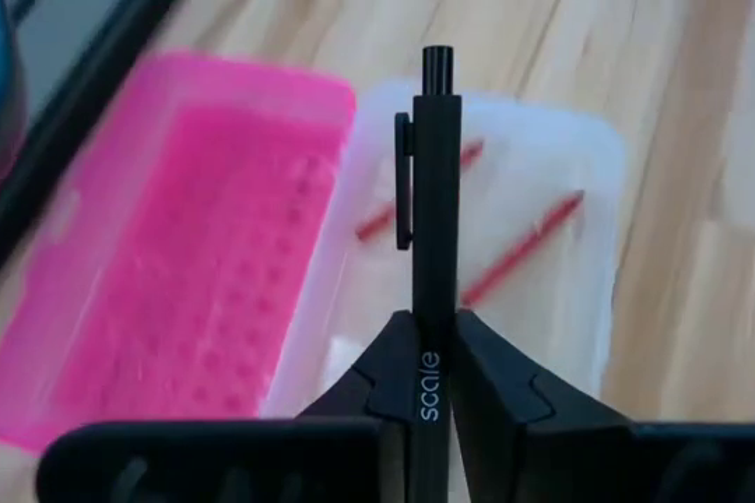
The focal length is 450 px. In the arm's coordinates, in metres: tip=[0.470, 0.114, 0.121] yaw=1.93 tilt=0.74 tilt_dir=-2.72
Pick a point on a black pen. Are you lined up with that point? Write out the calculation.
Black pen: pixel (434, 210)
Spot straight below the gripper: (437, 334)
Error right in the picture: about -0.001 m
Error up in the picture: about 0.021 m
Picture right, in the arm's axes = (cos(yaw), sin(yaw)) = (cos(1.93), sin(1.93)) = (-0.352, 0.936)
Picture up, in the arm's axes = (-sin(yaw), cos(yaw)) = (-0.936, -0.352)
Move = error right * picture right + error up * picture up = -0.001 * (-0.352, 0.936) + 0.021 * (-0.936, -0.352) = (-0.019, -0.008) m
Goal = tip + move = (0.470, 0.114) + (-0.019, -0.008) = (0.451, 0.106) m
Length of the move = sqrt((-0.019)^2 + (-0.008)^2) = 0.021 m
Lined up (within 0.02 m)? 0.021 >= 0.02, so no
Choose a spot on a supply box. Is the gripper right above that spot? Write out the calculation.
Supply box: pixel (533, 196)
Spot straight below the gripper: (437, 334)
Error right in the picture: about 0.058 m
Error up in the picture: about 0.099 m
Picture right, in the arm's axes = (cos(yaw), sin(yaw)) = (cos(1.93), sin(1.93)) = (-0.352, 0.936)
Picture up, in the arm's axes = (-sin(yaw), cos(yaw)) = (-0.936, -0.352)
Move = error right * picture right + error up * picture up = 0.058 * (-0.352, 0.936) + 0.099 * (-0.936, -0.352) = (-0.113, 0.019) m
Goal = tip + move = (0.470, 0.114) + (-0.113, 0.019) = (0.357, 0.133) m
Length of the move = sqrt((-0.113)^2 + 0.019^2) = 0.115 m
Lined up (within 0.02 m)? 0.115 >= 0.02, so no
